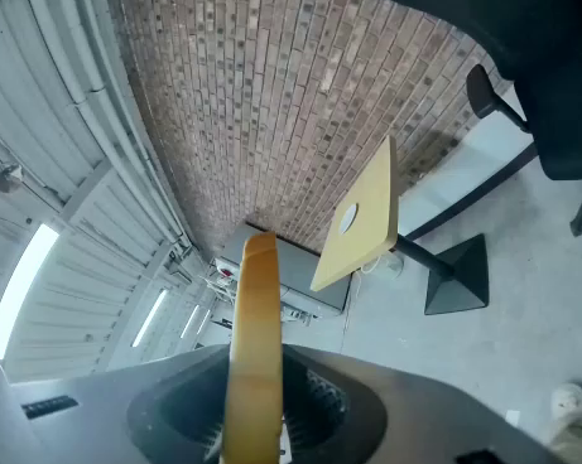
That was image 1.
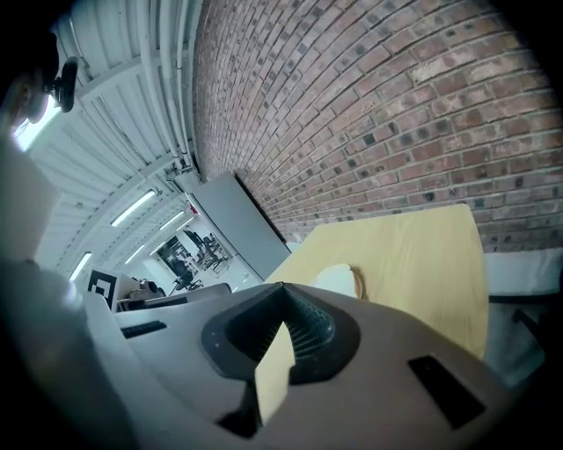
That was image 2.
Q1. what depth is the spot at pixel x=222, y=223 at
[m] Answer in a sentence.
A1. From the lens, the spot at pixel x=222, y=223 is about 1.43 m away.

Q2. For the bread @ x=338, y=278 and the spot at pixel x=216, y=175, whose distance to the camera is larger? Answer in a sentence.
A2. As for the bread @ x=338, y=278 and the spot at pixel x=216, y=175, the farther away is the spot at pixel x=216, y=175.

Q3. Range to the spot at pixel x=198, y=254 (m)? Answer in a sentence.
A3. The range from the camera to the spot at pixel x=198, y=254 is 4.20 m.

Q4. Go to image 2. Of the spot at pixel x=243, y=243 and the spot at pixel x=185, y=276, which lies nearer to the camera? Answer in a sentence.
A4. Of the spot at pixel x=243, y=243 and the spot at pixel x=185, y=276, the camera is closer to the spot at pixel x=243, y=243.

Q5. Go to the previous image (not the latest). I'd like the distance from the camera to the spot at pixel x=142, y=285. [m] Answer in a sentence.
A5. The spot at pixel x=142, y=285 lies at roughly 2.74 m from the camera.

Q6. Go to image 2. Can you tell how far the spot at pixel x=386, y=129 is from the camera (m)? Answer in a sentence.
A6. The estimated depth of the spot at pixel x=386, y=129 from the camera is 0.36 m.

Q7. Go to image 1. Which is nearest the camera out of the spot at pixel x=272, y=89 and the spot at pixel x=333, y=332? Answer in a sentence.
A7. Of the spot at pixel x=272, y=89 and the spot at pixel x=333, y=332, nearest the camera position is the spot at pixel x=272, y=89.

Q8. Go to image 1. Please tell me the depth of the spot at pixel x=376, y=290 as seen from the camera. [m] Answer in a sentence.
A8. The z-distance from the camera to the spot at pixel x=376, y=290 is 1.73 m.

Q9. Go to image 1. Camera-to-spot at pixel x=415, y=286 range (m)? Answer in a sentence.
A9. The z-distance from the camera to the spot at pixel x=415, y=286 is 1.27 m.

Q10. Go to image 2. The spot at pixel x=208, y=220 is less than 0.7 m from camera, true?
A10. no

